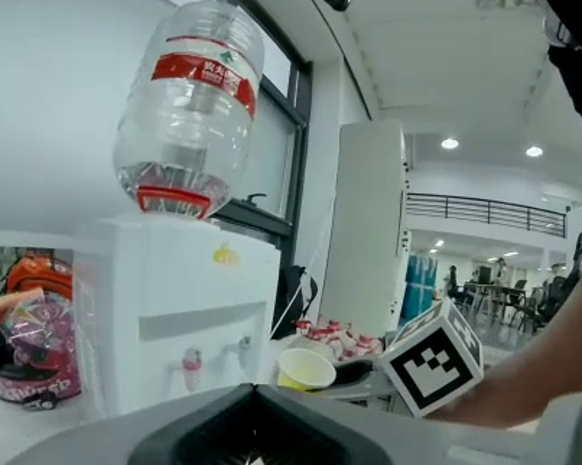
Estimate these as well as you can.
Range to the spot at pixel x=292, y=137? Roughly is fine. Approximately 1599 mm.
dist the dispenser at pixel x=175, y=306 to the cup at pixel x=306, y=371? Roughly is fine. Somewhere around 186 mm.
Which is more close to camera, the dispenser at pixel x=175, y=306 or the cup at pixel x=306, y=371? The dispenser, I think.
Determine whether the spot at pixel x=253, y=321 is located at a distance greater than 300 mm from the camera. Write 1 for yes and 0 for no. 1
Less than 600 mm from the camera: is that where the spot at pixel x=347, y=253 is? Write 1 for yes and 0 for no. 0
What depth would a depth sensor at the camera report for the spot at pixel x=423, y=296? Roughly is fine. Close to 2688 mm.
